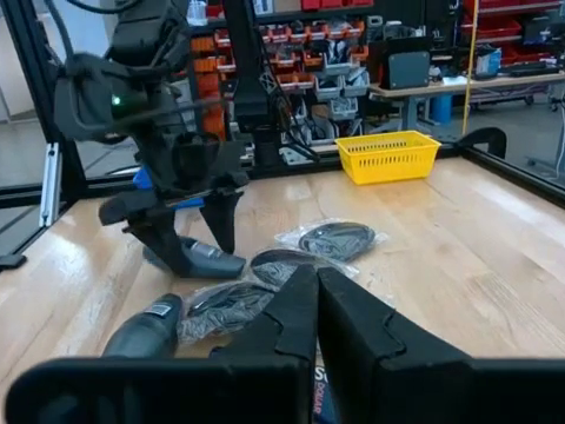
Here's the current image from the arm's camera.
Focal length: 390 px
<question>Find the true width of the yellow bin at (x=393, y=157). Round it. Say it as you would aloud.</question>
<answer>fifteen centimetres</answer>
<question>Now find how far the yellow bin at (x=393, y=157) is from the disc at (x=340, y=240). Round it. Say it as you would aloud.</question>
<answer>twenty-four centimetres</answer>
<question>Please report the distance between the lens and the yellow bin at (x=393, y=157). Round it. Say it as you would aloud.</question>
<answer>sixty-two centimetres</answer>
